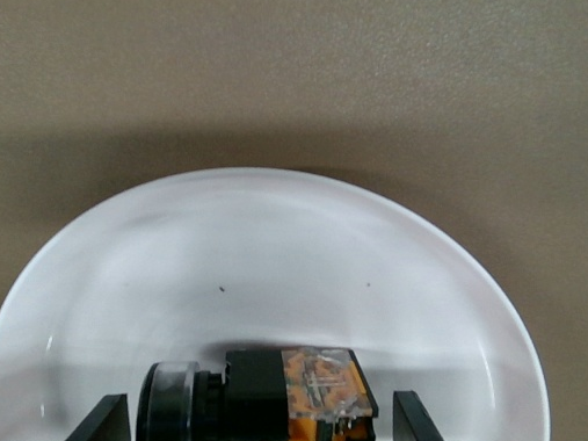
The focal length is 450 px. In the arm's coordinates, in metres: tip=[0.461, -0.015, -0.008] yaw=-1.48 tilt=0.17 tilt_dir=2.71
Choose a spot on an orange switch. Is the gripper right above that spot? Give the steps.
Orange switch: pixel (259, 416)
Going straight down, the gripper lands at: (260, 400)
Error right in the image ≈ 0.005 m
Error up in the image ≈ 0.019 m (measured in the arm's xy plane; from this camera angle, the point appears below the landing spot)
Image right, in the arm's axes = (cos(yaw), sin(yaw)) = (cos(-1.48), sin(-1.48)) = (0.091, -0.996)
Image up, in the arm's axes = (-sin(yaw), cos(yaw)) = (0.996, 0.091)
Move = error right · image right + error up · image up = 0.005 · (0.091, -0.996) + 0.019 · (0.996, 0.091) = (0.019, -0.003) m
Target = tip + move = (0.461, -0.015) + (0.019, -0.003) = (0.480, -0.018) m
Length of the move = √(0.019² + (-0.003)²) = 0.019 m
Lined up (within 0.02 m)? 0.019 < 0.02, so yes
